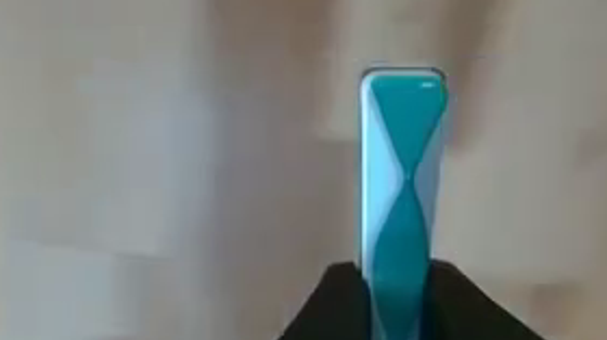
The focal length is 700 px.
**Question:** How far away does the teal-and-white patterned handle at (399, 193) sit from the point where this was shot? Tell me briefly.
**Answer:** The teal-and-white patterned handle at (399, 193) is at a depth of 3.4in.

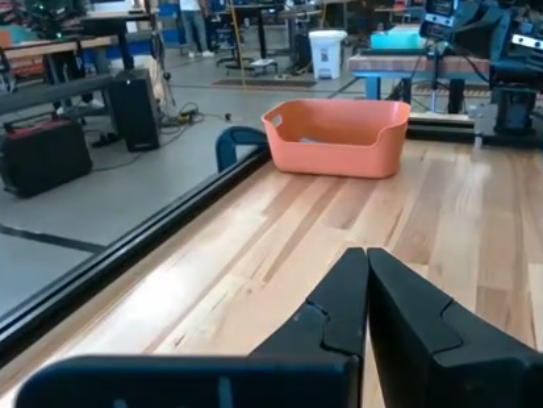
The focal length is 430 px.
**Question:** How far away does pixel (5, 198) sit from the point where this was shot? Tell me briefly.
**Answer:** Pixel (5, 198) is at a depth of 116.2in.

